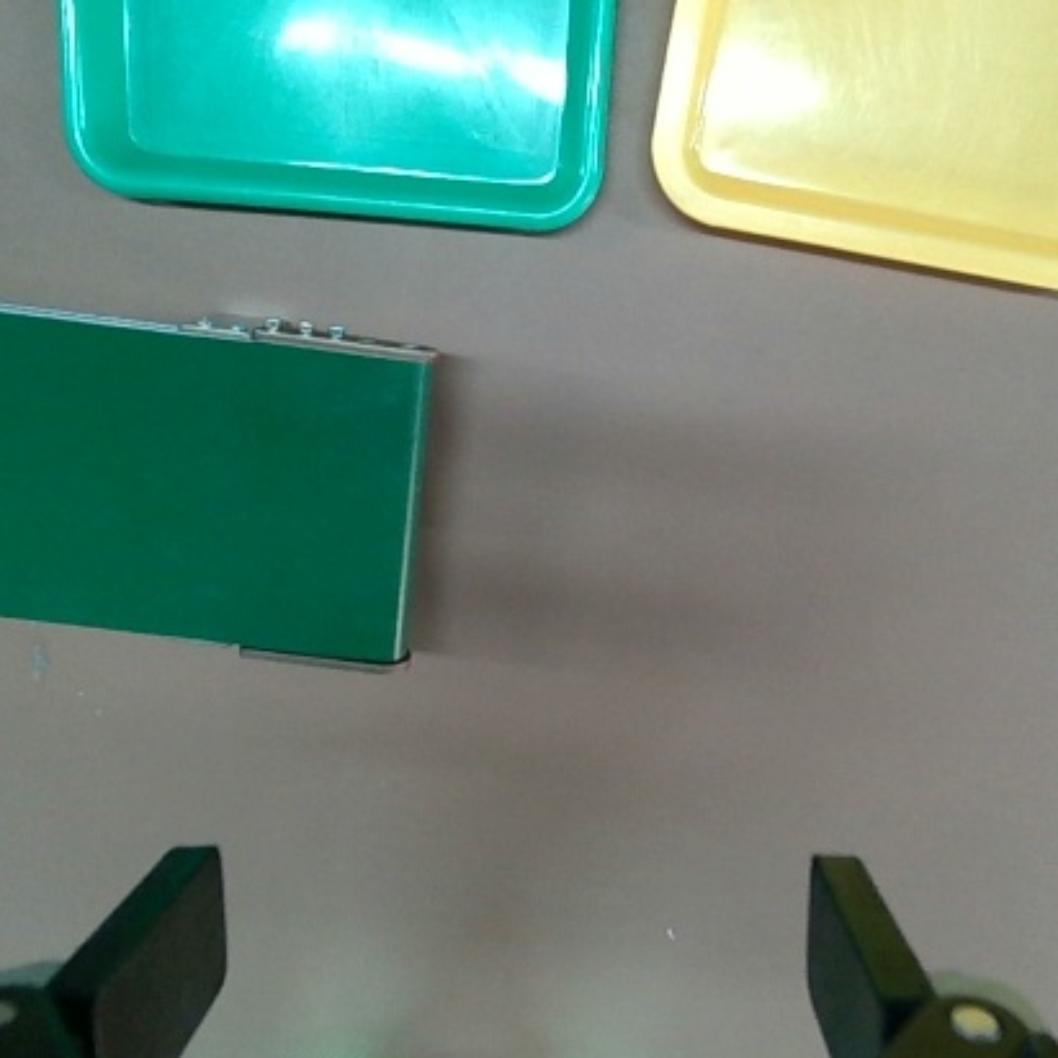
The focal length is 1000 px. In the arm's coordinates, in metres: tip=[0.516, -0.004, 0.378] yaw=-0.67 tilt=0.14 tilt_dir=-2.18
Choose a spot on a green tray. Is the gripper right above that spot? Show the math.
Green tray: pixel (392, 55)
Spot straight below the gripper: (556, 449)
Error right in the image ≈ -0.075 m
Error up in the image ≈ 0.197 m
Image right, in the arm's axes = (cos(yaw), sin(yaw)) = (cos(-0.67), sin(-0.67)) = (0.784, -0.621)
Image up, in the arm's axes = (-sin(yaw), cos(yaw)) = (0.621, 0.784)
Move = error right · image right + error up · image up = -0.075 · (0.784, -0.621) + 0.197 · (0.621, 0.784) = (0.064, 0.201) m
Goal = tip + move = (0.516, -0.004) + (0.064, 0.201) = (0.580, 0.197) m
Distance to move = √(0.064² + 0.201²) = 0.211 m
Lined up (within 0.02 m)? 0.211 ≥ 0.02, so no
